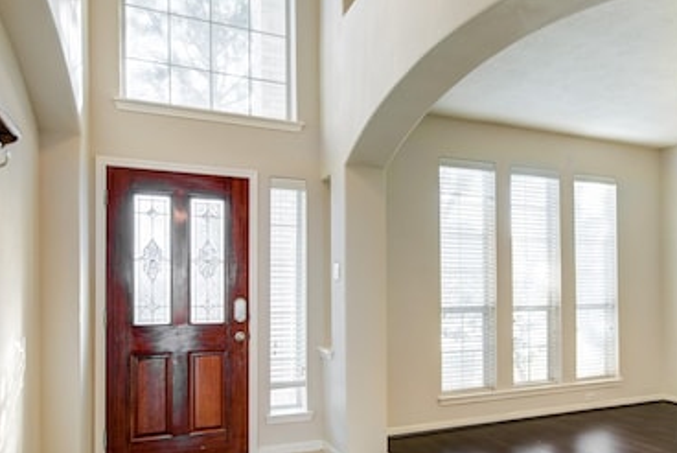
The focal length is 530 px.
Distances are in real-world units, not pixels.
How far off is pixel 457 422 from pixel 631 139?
363 cm

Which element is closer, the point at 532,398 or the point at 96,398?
the point at 96,398

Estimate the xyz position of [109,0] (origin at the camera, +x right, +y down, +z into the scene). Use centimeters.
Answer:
(-160, -158, 431)

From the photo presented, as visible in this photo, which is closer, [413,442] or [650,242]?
[413,442]

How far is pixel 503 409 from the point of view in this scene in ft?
16.2

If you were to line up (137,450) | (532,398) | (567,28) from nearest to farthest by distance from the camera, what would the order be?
(567,28) < (137,450) < (532,398)

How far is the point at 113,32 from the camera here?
169 inches

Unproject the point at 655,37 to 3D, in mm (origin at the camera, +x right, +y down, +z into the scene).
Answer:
(2052, -1207, 3347)

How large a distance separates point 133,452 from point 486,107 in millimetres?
4021

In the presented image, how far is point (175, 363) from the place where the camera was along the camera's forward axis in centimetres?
408

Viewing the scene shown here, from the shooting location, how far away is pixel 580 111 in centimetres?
481

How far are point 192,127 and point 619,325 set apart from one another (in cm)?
477

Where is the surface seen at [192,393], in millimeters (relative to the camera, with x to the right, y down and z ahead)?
(-1082, 1274, 4094)

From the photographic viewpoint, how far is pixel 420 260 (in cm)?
489

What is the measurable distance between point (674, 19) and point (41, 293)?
4.12 meters

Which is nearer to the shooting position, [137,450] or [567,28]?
[567,28]

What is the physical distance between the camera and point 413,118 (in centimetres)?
354

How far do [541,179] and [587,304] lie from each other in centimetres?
147

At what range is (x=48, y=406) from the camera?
3315 mm

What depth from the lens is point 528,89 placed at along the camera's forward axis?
4.33 m

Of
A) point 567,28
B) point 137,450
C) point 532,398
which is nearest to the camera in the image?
point 567,28

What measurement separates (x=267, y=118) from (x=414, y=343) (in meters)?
2.31

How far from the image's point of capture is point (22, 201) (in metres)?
2.97
